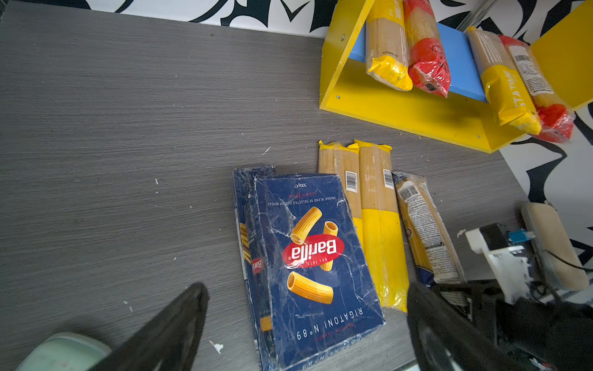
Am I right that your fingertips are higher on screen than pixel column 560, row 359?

Yes.

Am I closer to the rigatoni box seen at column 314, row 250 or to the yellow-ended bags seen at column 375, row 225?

The rigatoni box — that one's closer.

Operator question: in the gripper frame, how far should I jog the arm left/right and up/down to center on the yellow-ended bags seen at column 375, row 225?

The gripper should go 13.6 cm right and 15.7 cm down.

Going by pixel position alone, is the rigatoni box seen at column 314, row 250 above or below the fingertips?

The rigatoni box seen at column 314, row 250 appears above the fingertips in the image.

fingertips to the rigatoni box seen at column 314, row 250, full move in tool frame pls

In the end effector's own frame, reaching the rigatoni box seen at column 314, row 250 takes a move of 1.6 cm right, 11.3 cm down and 14.0 cm forward.

